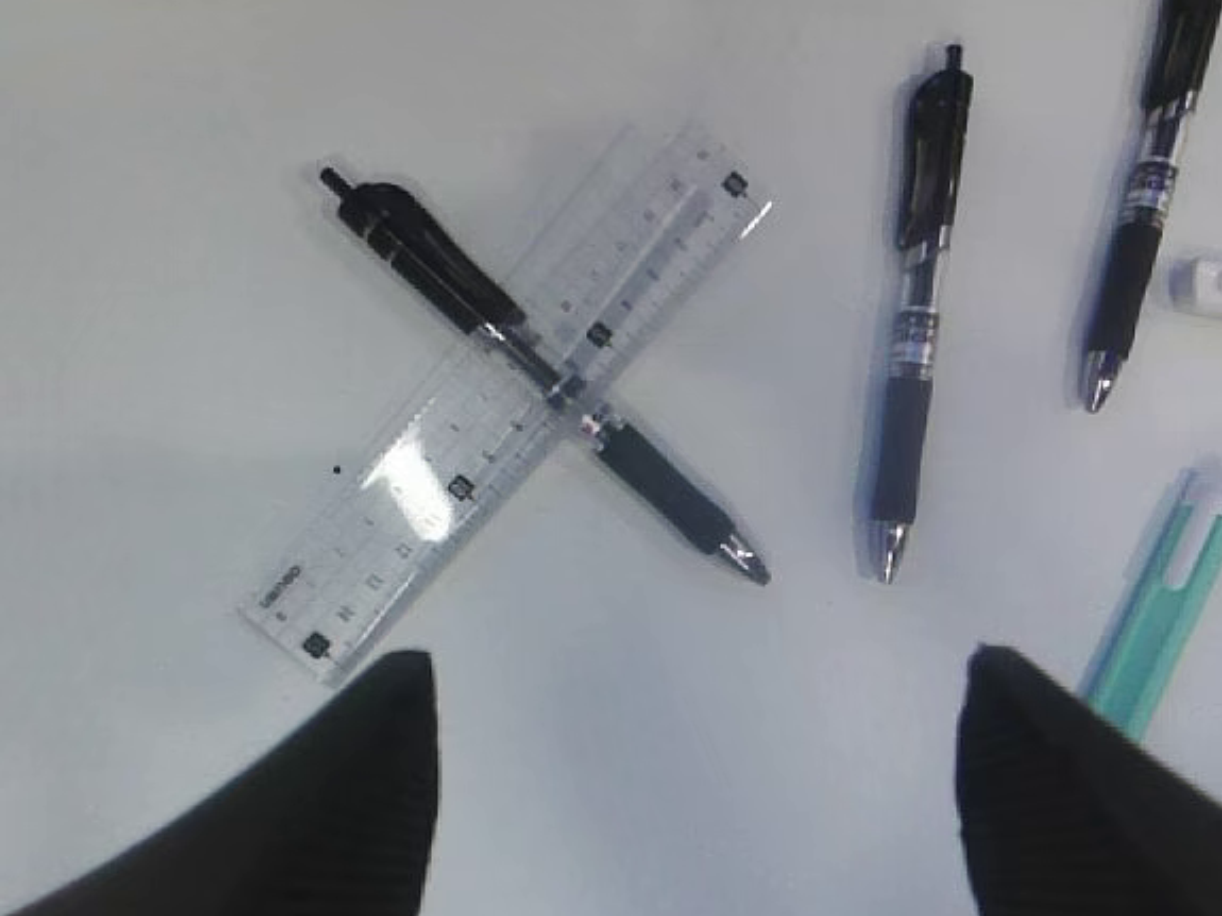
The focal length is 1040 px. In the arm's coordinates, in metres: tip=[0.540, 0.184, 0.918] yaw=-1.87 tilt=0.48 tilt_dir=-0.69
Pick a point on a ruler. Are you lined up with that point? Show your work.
Ruler: pixel (649, 226)
Spot straight below the gripper: (580, 615)
Error right in the image ≈ 0.016 m
Error up in the image ≈ 0.099 m
Image right, in the arm's axes = (cos(yaw), sin(yaw)) = (cos(-1.87), sin(-1.87)) = (-0.295, -0.956)
Image up, in the arm's axes = (-sin(yaw), cos(yaw)) = (0.956, -0.295)
Move = error right × image right + error up × image up = 0.016 × (-0.295, -0.956) + 0.099 × (0.956, -0.295) = (0.090, -0.045) m
New position = tip + move = (0.540, 0.184) + (0.090, -0.045) = (0.630, 0.139) m
Length of the move = √(0.090² + (-0.045)²) = 0.101 m
Lined up (within 0.02 m)? 0.101 ≥ 0.02, so no
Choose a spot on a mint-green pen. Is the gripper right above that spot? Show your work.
Mint-green pen: pixel (1135, 664)
Spot straight below the gripper: (580, 615)
Error right in the image ≈ 0.149 m
Error up in the image ≈ -0.013 m
Image right, in the arm's axes = (cos(yaw), sin(yaw)) = (cos(-1.87), sin(-1.87)) = (-0.295, -0.956)
Image up, in the arm's axes = (-sin(yaw), cos(yaw)) = (0.956, -0.295)
Move = error right × image right + error up × image up = 0.149 × (-0.295, -0.956) + (-0.013) × (0.956, -0.295) = (-0.056, -0.139) m
New position = tip + move = (0.540, 0.184) + (-0.056, -0.139) = (0.484, 0.045) m
Length of the move = √((-0.056)² + (-0.139)²) = 0.150 m
Lined up (within 0.02 m)? 0.150 ≥ 0.02, so no
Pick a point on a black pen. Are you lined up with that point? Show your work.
Black pen: pixel (1193, 5)
Spot straight below the gripper: (580, 615)
Error right in the image ≈ 0.172 m
Error up in the image ≈ 0.172 m
Image right, in the arm's axes = (cos(yaw), sin(yaw)) = (cos(-1.87), sin(-1.87)) = (-0.295, -0.956)
Image up, in the arm's axes = (-sin(yaw), cos(yaw)) = (0.956, -0.295)
Move = error right × image right + error up × image up = 0.172 × (-0.295, -0.956) + 0.172 × (0.956, -0.295) = (0.114, -0.215) m
New position = tip + move = (0.540, 0.184) + (0.114, -0.215) = (0.654, -0.031) m
Length of the move = √(0.114² + (-0.215)²) = 0.243 m
Lined up (within 0.02 m)? 0.243 ≥ 0.02, so no
